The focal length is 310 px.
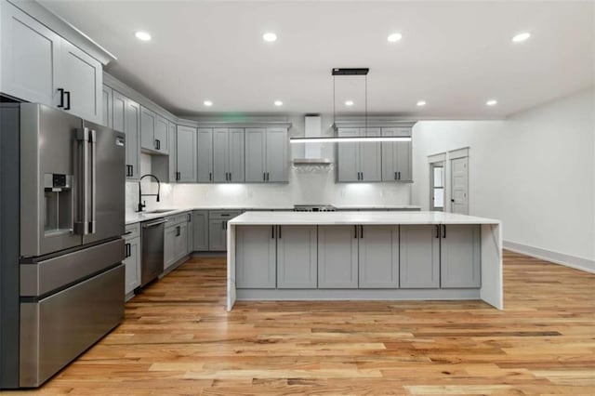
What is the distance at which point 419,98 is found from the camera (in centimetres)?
499

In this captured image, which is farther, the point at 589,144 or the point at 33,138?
the point at 589,144

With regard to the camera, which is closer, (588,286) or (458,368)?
(458,368)

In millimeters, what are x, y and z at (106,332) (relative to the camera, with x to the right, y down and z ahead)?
(-1600, 1125, 2596)

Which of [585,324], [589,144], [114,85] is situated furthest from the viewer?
[589,144]

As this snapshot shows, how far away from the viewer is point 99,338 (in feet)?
8.23

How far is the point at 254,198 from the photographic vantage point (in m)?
6.35

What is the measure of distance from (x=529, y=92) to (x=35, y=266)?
626 cm

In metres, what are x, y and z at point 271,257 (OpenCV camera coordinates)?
(-0.29, 0.66, 3.47)

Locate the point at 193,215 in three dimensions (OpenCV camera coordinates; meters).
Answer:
(-1.91, 0.32, 5.70)

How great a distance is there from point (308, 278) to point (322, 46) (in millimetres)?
2484

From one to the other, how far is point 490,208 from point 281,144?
15.3 feet

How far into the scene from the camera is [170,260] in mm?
4648

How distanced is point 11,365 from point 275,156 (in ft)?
15.4

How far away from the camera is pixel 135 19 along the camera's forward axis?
2.71m

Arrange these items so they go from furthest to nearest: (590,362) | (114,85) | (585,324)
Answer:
(114,85) > (585,324) > (590,362)

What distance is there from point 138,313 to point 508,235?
262 inches

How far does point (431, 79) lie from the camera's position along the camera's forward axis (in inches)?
164

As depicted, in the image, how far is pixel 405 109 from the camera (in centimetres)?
569

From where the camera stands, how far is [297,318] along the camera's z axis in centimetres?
298

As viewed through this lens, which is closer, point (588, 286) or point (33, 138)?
point (33, 138)

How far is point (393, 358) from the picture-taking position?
2.27m

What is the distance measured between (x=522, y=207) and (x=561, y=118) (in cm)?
170
